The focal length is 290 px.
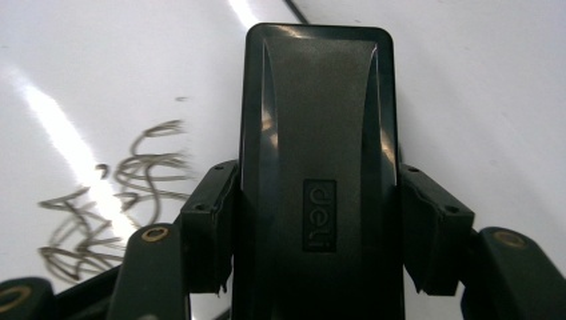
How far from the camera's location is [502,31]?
14.5cm

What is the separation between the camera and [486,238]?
0.198 feet

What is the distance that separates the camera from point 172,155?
4.54 inches

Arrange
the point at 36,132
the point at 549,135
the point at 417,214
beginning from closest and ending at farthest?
the point at 417,214 → the point at 36,132 → the point at 549,135

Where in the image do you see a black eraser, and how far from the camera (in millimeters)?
[319, 154], 77 millimeters

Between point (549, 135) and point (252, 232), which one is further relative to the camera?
point (549, 135)

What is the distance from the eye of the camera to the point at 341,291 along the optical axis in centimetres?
7.1

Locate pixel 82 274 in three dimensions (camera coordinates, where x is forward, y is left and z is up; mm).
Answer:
(105, 73, -42)

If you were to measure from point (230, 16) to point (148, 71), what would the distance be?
0.04 metres

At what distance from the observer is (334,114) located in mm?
79

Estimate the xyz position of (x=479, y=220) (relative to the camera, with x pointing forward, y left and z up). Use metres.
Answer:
(0.127, -0.087, -0.027)

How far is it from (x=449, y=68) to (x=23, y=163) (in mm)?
187

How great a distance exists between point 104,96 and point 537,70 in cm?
20.1

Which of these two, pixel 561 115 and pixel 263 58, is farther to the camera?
pixel 561 115

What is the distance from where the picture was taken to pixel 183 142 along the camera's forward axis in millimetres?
117

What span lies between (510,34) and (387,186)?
13.1cm

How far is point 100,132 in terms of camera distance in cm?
11.5

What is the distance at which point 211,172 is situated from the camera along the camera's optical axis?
85mm
